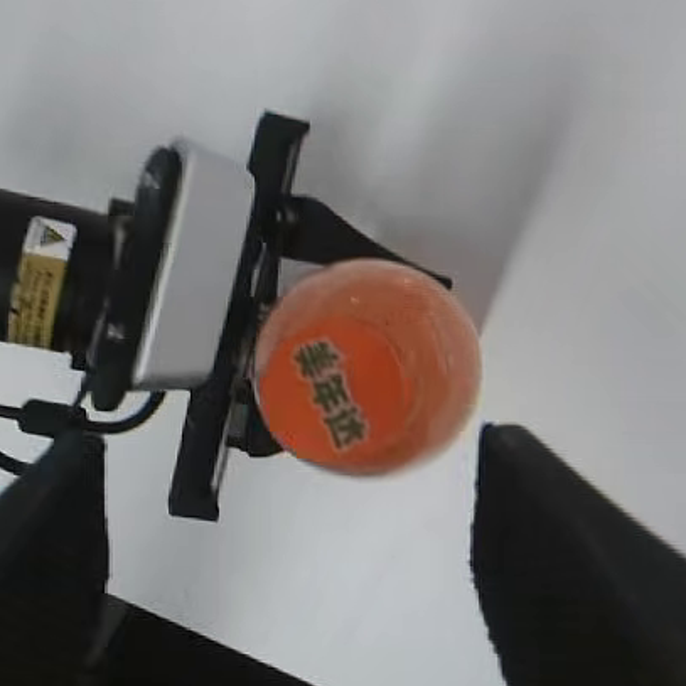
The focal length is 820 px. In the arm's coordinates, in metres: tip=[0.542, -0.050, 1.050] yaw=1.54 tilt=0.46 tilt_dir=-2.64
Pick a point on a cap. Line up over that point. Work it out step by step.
Cap: at (349, 378)
Going straight down, the gripper lands at: (338, 443)
Error right in the picture ~ 0.002 m
Error up in the picture ~ 0.013 m
Picture right, in the arm's axes = (cos(yaw), sin(yaw)) = (cos(1.54), sin(1.54)) = (0.031, 1.000)
Picture up, in the arm's axes = (-sin(yaw), cos(yaw)) = (-1.000, 0.031)
Move = error right * picture right + error up * picture up = 0.002 * (0.031, 1.000) + 0.013 * (-1.000, 0.031) = (-0.013, 0.002) m
Goal = tip + move = (0.542, -0.050) + (-0.013, 0.002) = (0.529, -0.048) m
Length of the move = sqrt((-0.013)**2 + 0.002**2) = 0.013 m
Already lined up (within 0.02 m)? 0.013 < 0.02, so yes
